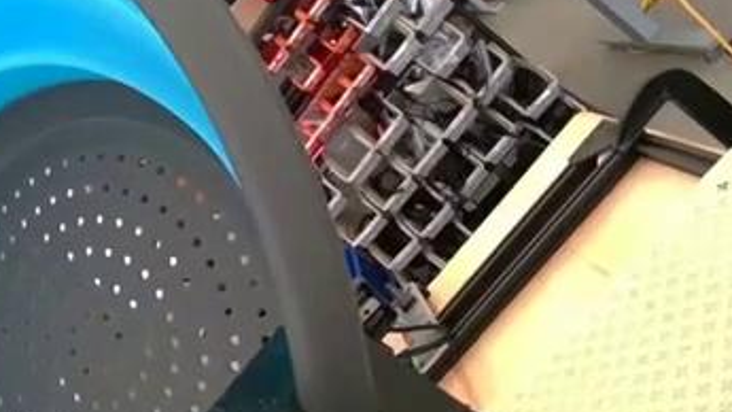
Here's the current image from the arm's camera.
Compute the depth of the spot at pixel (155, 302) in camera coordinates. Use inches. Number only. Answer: 5.8
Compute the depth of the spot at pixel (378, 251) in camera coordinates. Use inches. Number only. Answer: 98.5
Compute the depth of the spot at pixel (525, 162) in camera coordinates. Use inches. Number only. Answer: 96.8
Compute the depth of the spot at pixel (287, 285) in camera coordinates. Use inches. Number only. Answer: 3.1
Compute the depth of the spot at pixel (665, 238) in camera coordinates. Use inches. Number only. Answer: 17.1
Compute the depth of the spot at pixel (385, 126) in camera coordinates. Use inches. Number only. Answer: 95.5
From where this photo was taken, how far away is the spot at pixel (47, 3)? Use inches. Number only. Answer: 5.2
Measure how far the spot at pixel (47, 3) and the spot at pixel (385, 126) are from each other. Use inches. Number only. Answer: 90.9
